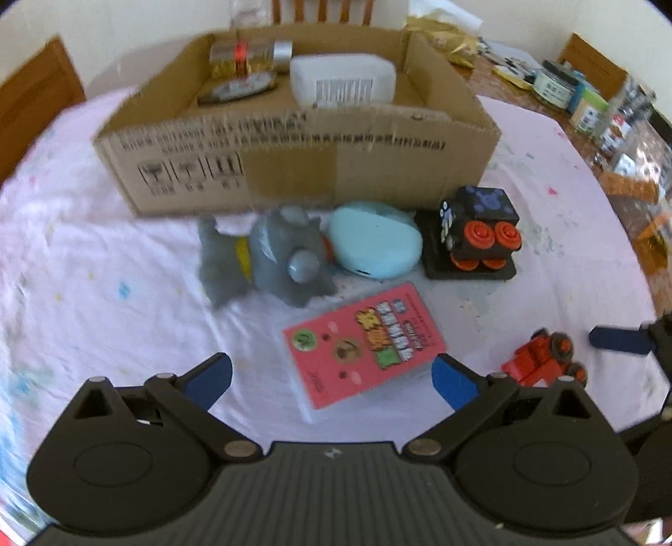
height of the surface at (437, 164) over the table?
It's 0.050 m up.

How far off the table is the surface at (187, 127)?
It's 0.074 m up.

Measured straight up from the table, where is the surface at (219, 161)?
Its height is 0.047 m.

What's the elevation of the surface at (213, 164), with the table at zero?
Its height is 0.045 m.

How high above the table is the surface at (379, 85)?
Its height is 0.044 m.

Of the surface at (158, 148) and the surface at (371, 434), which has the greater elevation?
It's the surface at (158, 148).

